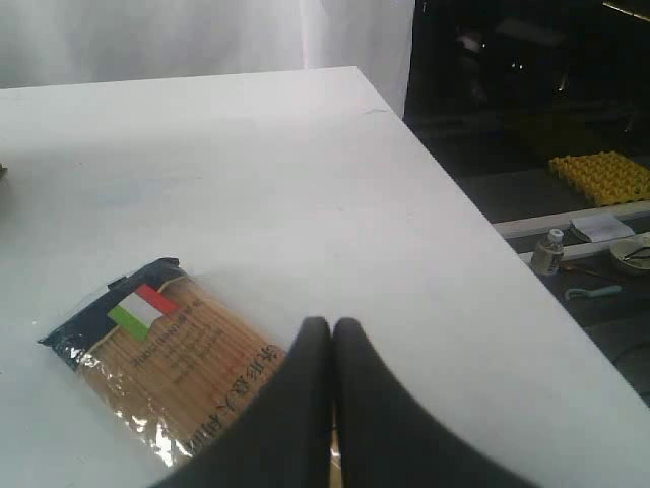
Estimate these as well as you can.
- Find out if the point at 87,395 is farther than 15 in from the camera
Return JSON.
- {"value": false}
- From this vantage point, how far off is the point at 57,351 in inches? No need to be exact. Return JSON.
- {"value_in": 12}
- Which sits closer to the camera, the point at 250,169 or the point at 175,47, in this frame? Return JSON.
- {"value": "point at 250,169"}
